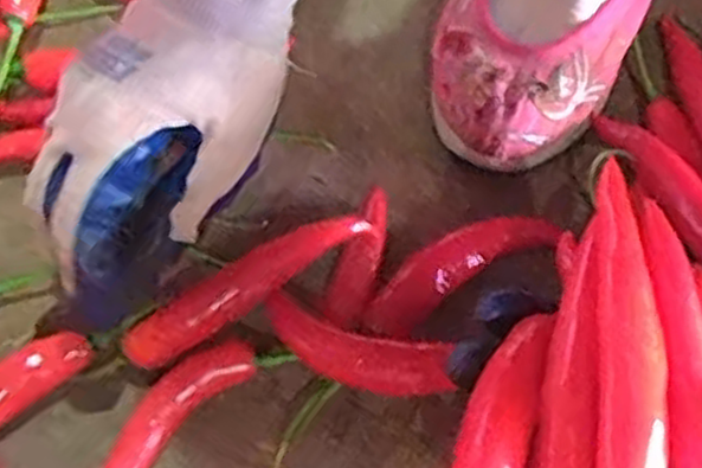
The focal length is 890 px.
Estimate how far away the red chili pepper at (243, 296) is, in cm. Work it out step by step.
Edge pixels: (127, 358), (355, 214)
Real span: about 11.7 cm
Span in pixels = sqrt((355 - 127)^2 + (358 - 214)^2) = 270 px
Depth = focal length * real span / span in pixels = 890 * 11.7 / 270 = 38.6 cm
